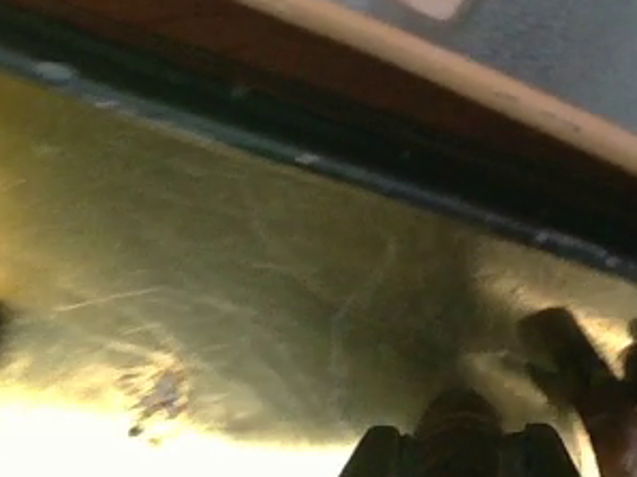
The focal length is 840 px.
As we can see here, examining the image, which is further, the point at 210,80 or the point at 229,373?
the point at 229,373

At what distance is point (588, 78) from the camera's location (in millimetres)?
109

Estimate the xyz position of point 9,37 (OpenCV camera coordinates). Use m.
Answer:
(-0.023, -0.015, 0.067)

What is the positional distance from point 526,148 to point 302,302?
0.038 metres

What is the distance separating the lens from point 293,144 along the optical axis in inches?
2.51

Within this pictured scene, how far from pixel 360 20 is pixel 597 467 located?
0.080m

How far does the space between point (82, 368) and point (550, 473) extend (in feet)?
0.238

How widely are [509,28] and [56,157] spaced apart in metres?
0.064

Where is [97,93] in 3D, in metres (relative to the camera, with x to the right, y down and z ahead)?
(-0.016, -0.011, 0.065)

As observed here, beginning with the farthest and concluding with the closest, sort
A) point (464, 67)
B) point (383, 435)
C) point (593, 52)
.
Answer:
point (593, 52) → point (383, 435) → point (464, 67)

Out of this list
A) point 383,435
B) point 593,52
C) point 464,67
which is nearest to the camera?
point 464,67

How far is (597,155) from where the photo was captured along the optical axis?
0.196 feet

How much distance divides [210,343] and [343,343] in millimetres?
19

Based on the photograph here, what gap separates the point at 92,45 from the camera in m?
0.068

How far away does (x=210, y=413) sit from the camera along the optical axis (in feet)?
0.407

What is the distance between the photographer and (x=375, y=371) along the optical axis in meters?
0.120

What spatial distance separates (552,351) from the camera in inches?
4.56

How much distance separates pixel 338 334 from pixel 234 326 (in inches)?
0.58

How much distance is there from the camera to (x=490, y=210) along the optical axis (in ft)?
0.204

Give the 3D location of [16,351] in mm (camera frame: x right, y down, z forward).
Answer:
(-42, 16, 126)

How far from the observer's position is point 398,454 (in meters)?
0.083

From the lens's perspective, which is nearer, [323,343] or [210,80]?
[210,80]
